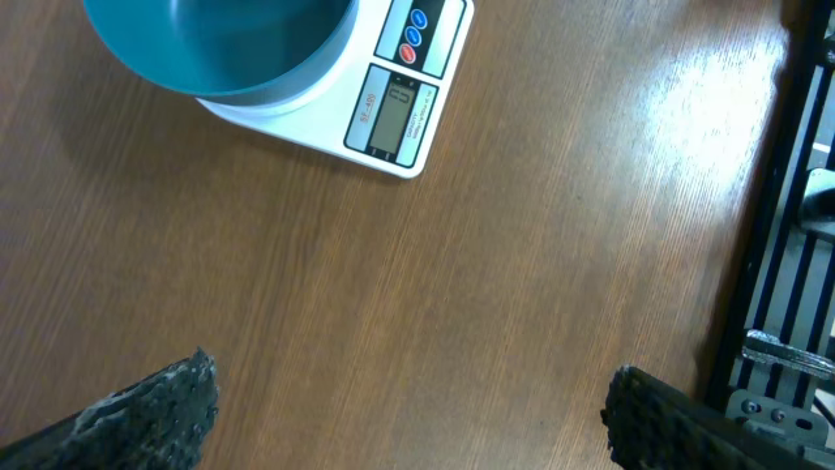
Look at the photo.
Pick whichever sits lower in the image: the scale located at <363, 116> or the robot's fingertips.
the robot's fingertips
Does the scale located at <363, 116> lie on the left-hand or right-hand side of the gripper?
left
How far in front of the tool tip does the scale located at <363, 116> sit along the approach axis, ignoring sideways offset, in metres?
0.255 m
